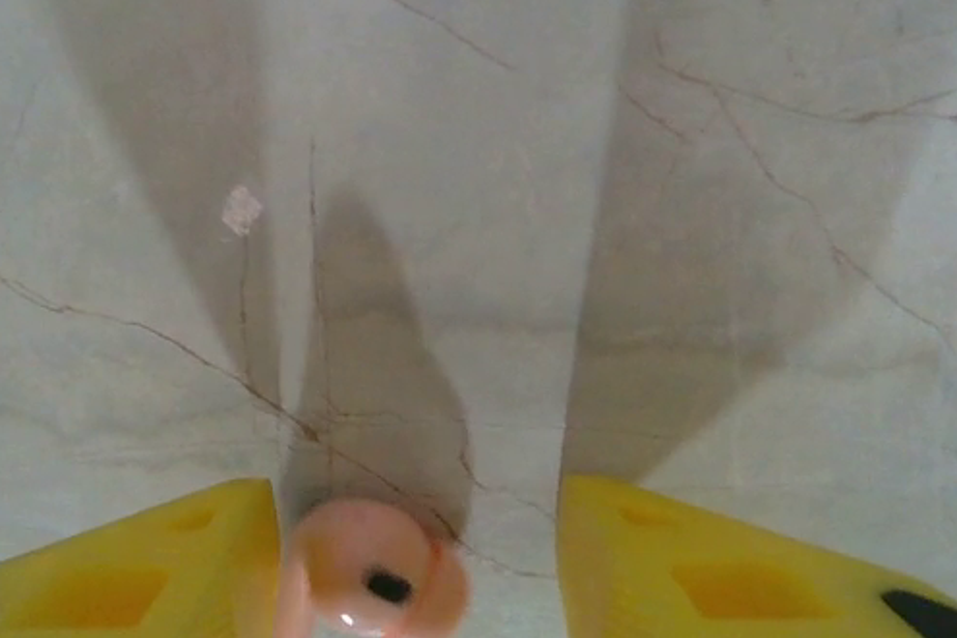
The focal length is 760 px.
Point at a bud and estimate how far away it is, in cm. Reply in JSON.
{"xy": [370, 579], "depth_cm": 9.1}
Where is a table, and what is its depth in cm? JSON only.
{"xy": [432, 55], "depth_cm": 7.6}
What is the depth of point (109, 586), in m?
0.07
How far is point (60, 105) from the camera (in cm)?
8.4
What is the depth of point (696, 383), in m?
0.08
